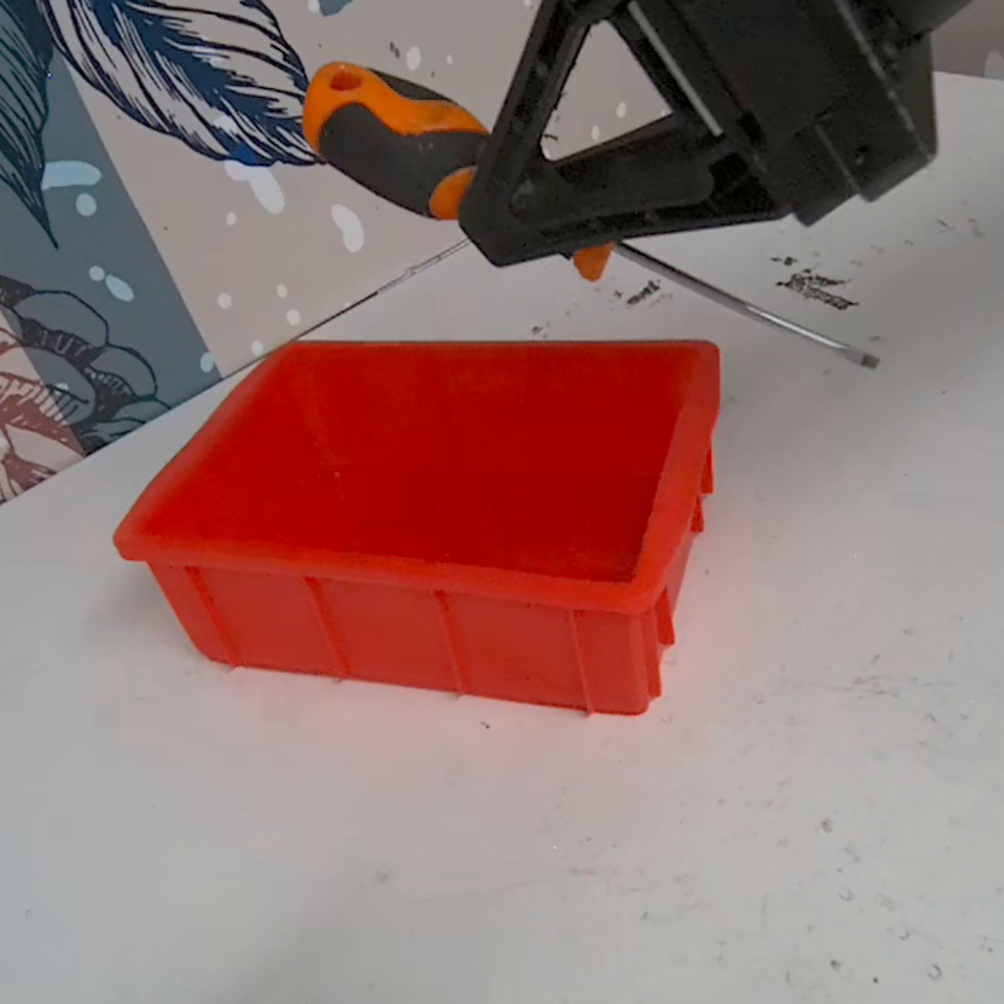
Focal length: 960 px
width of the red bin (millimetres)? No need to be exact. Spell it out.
One hundred thirty-eight millimetres
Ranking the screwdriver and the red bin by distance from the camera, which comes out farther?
The red bin
